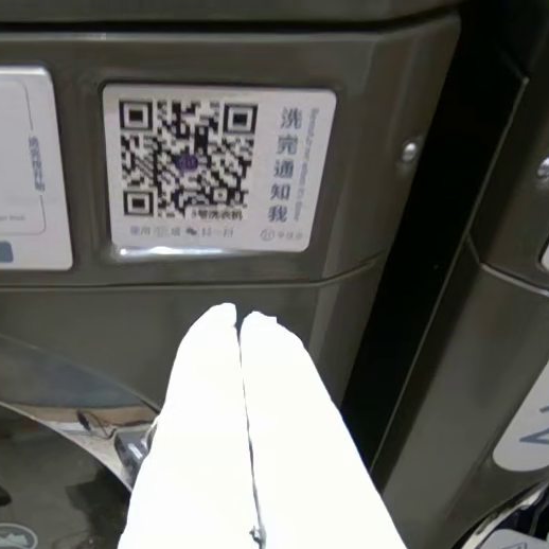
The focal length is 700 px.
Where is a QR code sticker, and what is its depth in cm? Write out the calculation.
Position in the image: (186, 136)
Edges: (121, 157), (251, 160)
Apparent size = √((251 - 121)² + (160 - 157)²) = 130 px
Real size ≈ 5.8 cm
Distance from the camera = focal length × real size / apparent size = 700 × 5.8 / 130 = 31.2 cm
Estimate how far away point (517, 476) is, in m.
0.49
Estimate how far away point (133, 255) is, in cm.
35.4
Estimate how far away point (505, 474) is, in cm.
48.6
